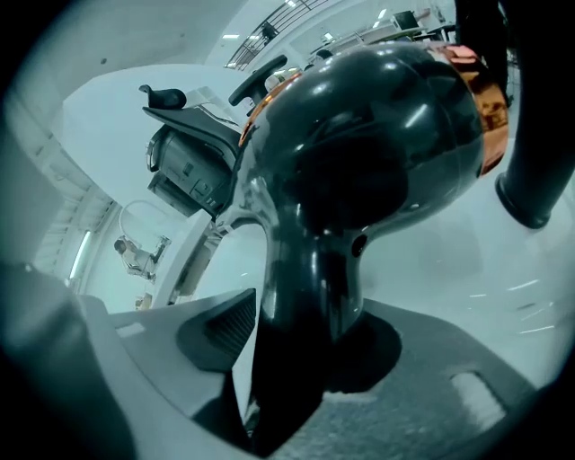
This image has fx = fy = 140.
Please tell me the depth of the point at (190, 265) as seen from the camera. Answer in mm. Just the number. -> 478
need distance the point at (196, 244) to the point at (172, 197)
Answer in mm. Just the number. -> 1070
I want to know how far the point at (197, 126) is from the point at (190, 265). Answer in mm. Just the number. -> 589
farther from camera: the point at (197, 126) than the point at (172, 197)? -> No.
